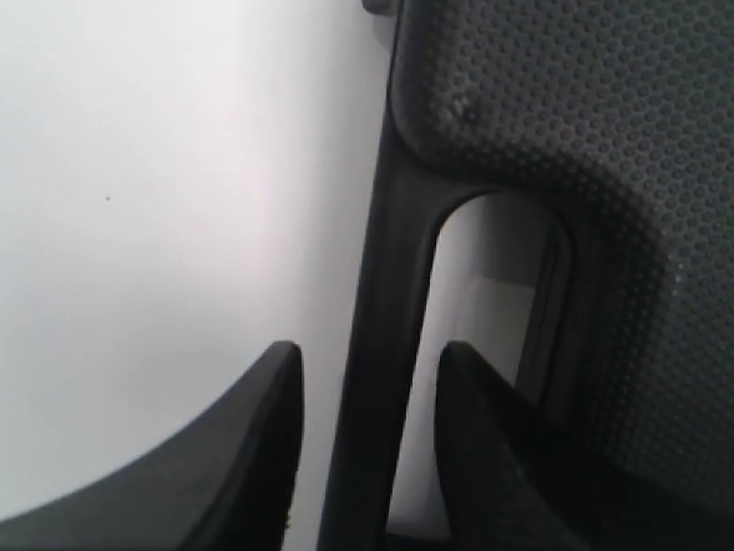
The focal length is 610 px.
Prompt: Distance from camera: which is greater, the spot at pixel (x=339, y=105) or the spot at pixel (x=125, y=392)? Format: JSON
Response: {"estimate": "spot at pixel (x=125, y=392)"}

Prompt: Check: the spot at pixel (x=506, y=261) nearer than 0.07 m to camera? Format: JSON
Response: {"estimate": false}

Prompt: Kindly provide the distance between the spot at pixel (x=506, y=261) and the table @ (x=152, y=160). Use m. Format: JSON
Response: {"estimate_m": 0.097}

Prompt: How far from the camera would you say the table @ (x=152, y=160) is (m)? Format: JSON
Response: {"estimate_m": 0.161}

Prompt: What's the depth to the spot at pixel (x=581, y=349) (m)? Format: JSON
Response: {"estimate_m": 0.112}

